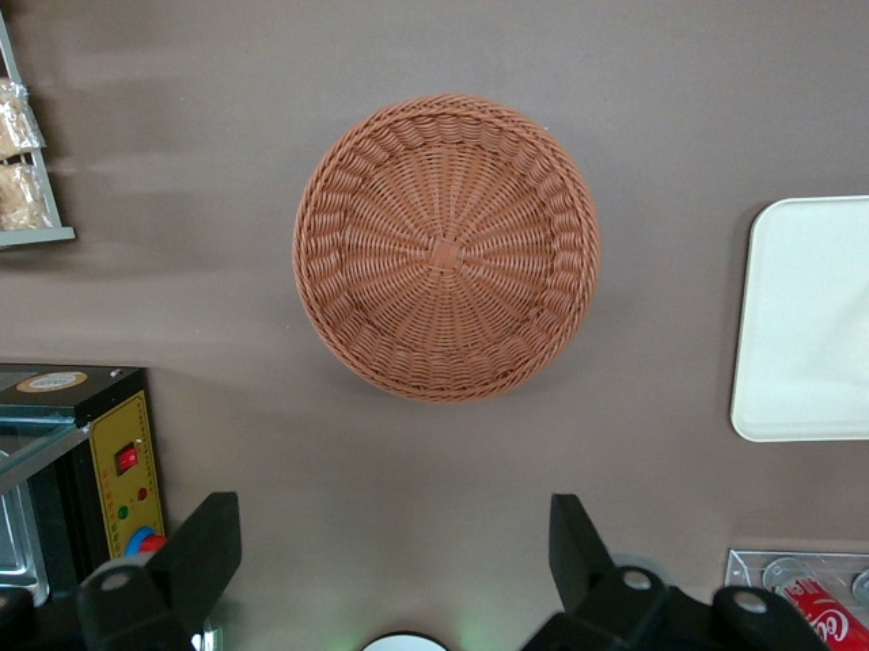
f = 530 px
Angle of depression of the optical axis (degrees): 75
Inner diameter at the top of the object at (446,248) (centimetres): 27.3
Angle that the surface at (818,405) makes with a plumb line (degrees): 90
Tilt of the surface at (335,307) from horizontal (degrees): 57
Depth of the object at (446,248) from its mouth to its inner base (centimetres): 4.6
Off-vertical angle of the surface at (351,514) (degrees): 90
